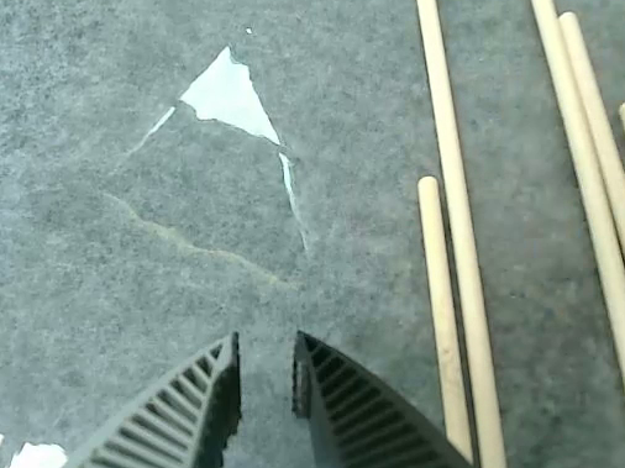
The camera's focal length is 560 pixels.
Let me know whether point (326,290) is farther from the camera than 0.08 m.
(1) No
(2) Yes
(2) Yes
Let me know whether point (556,347) is farther from the camera than 0.24 m.
(1) No
(2) Yes
(1) No
Let me know whether point (547,408) is farther from the camera than 0.073 m.
(1) No
(2) Yes
(2) Yes
